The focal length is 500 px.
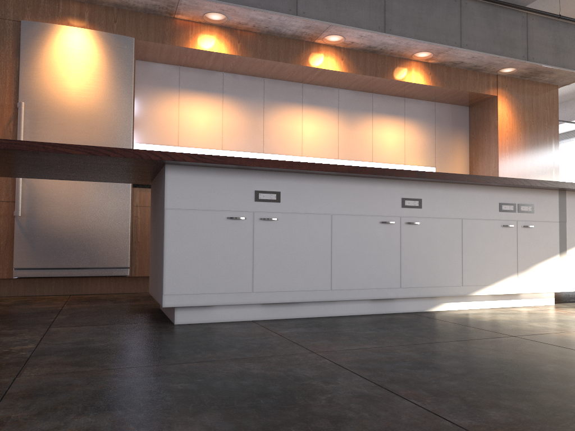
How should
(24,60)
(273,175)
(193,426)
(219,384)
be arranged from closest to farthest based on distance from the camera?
(193,426)
(219,384)
(273,175)
(24,60)

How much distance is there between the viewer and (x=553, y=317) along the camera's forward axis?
128 inches

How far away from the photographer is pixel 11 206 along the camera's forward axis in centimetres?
434

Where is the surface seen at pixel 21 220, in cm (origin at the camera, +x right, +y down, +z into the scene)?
(-250, -5, 433)

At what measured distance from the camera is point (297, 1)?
4.91 metres

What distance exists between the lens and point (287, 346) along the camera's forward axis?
2.24 meters

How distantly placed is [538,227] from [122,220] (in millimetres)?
3606

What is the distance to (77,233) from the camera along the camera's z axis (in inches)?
176

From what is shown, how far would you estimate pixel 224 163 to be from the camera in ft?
9.22

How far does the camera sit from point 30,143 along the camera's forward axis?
244 centimetres

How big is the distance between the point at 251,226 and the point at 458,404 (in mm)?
1812

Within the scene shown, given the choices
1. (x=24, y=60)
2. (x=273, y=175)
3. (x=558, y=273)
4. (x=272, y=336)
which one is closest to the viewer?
(x=272, y=336)

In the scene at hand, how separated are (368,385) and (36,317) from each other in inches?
93.6

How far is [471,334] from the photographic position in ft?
8.43

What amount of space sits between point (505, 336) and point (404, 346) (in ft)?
2.03

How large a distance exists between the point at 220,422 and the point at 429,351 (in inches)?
45.5

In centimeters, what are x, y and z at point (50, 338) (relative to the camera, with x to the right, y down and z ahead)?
(-125, 54, 240)

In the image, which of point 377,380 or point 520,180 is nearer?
point 377,380

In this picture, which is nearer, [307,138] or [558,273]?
[558,273]

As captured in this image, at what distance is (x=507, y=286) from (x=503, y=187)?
740mm

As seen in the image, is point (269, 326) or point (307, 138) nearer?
point (269, 326)

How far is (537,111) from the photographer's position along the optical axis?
6725 mm

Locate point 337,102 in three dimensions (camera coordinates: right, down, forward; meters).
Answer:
(0.36, -1.54, 6.20)
